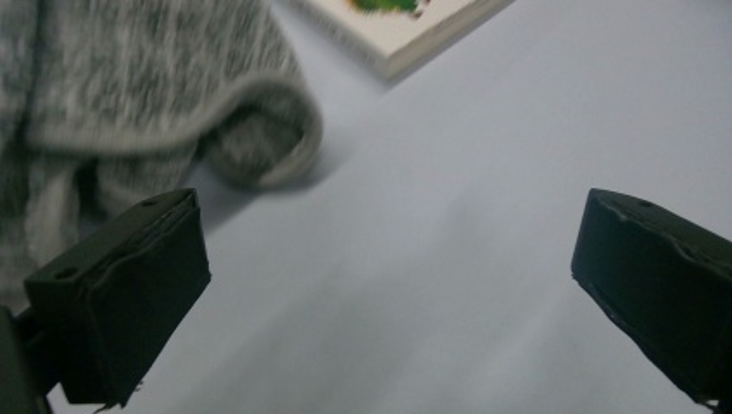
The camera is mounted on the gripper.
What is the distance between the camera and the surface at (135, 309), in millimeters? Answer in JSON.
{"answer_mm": 64}
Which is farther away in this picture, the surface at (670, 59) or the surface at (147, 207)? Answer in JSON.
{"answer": "surface at (670, 59)"}
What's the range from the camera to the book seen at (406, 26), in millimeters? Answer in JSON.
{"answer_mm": 192}
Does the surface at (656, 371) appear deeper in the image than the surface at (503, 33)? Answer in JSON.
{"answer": false}
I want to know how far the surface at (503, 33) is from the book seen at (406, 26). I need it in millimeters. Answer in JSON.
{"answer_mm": 54}
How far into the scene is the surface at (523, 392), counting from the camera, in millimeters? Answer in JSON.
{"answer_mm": 121}
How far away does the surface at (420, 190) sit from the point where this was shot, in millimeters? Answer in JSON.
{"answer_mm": 155}
